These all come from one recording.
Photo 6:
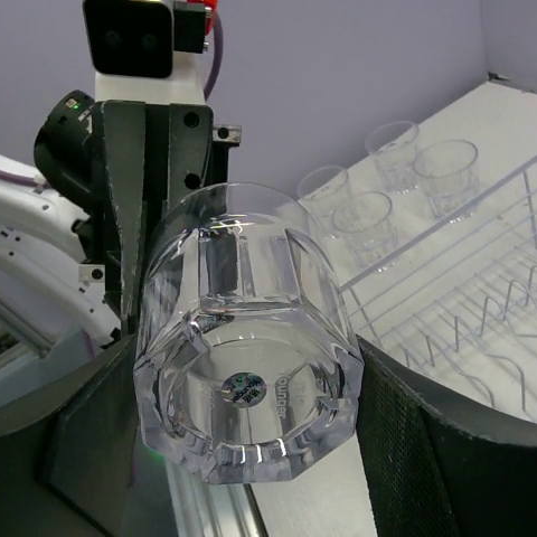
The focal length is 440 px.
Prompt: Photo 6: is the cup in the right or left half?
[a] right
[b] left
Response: a

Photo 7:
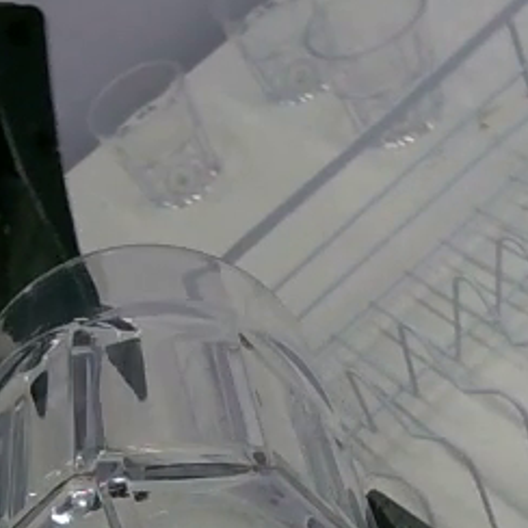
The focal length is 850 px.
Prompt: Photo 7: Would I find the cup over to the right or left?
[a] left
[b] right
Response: a

